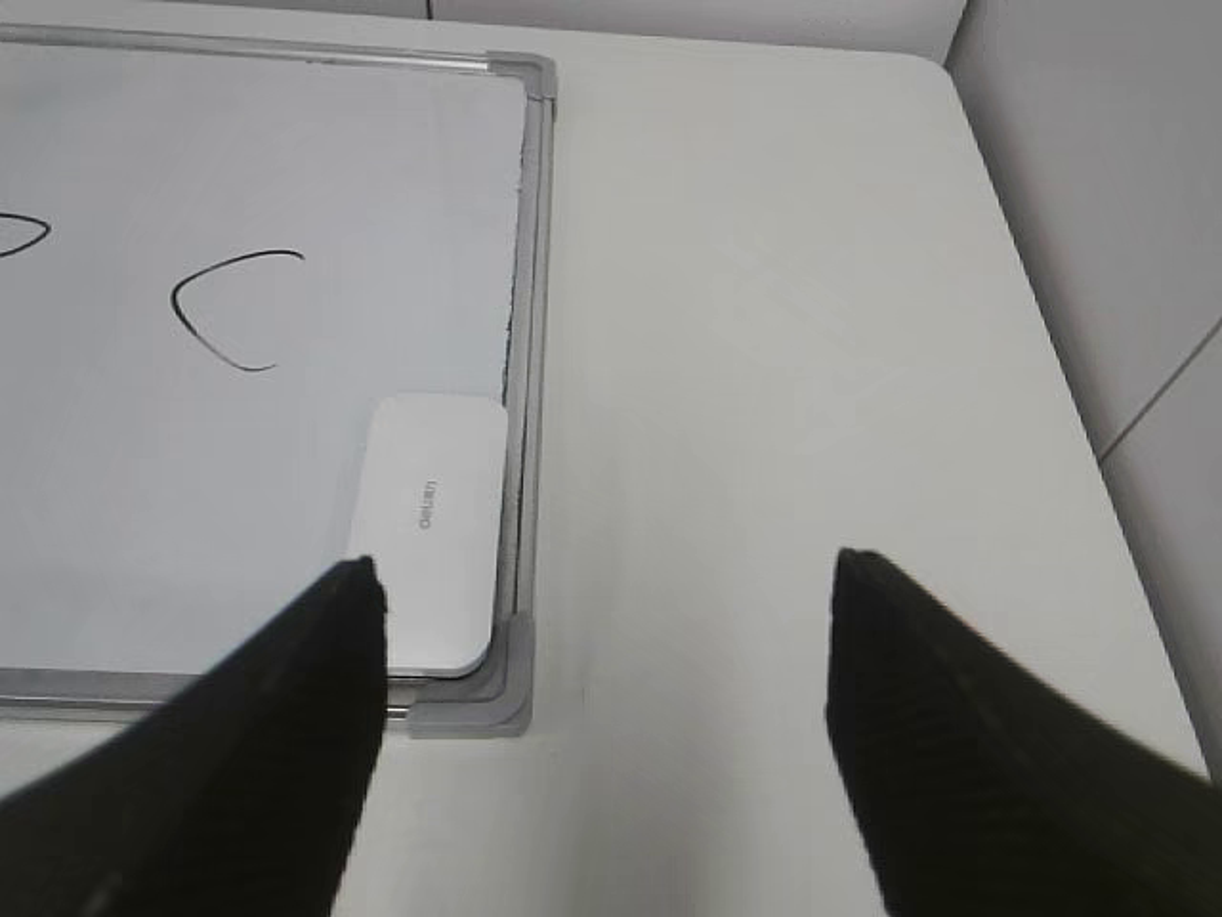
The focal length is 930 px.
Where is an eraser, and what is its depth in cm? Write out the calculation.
Pixel: (436, 533)
Edges: (351, 530), (497, 541)
Apparent size = √((497 − 351)² + (541 − 530)²) = 146 px
Physical size ≈ 6.0 cm
Depth = focal length × physical size ÷ apparent size = 930 × 6.0 ÷ 146 = 38.2 cm
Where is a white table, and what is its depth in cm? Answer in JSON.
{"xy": [764, 383], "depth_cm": 49.6}
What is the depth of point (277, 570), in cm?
40.4
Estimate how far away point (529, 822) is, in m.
0.363
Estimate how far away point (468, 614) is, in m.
0.374
